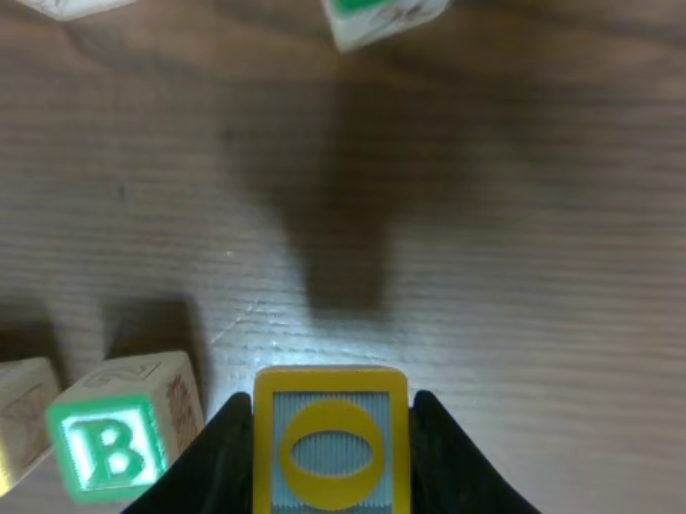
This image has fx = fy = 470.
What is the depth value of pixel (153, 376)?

About 13.1 cm.

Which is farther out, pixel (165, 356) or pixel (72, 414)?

Pixel (165, 356).

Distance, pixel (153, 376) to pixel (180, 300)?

About 2.6 cm.

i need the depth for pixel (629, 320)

About 14.4 cm.

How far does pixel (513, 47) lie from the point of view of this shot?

About 13.1 cm.

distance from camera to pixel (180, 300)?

About 14.6 cm.

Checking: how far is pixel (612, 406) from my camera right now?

About 14.9 cm.

